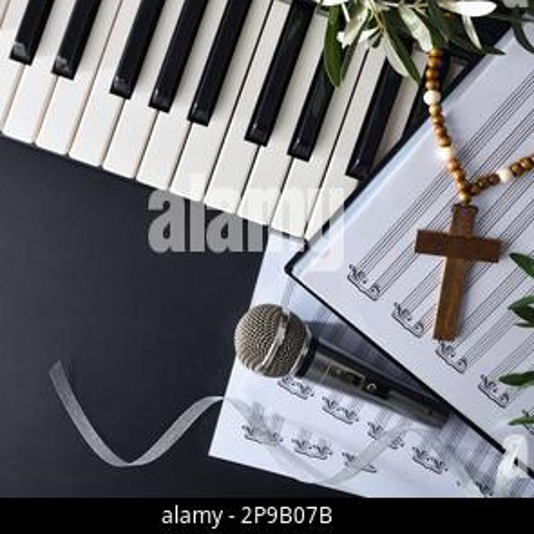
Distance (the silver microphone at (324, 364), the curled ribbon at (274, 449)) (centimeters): 10
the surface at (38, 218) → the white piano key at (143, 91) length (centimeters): 15
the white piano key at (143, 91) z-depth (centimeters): 103
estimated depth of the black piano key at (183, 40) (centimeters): 103
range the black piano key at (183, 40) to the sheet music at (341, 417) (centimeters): 30
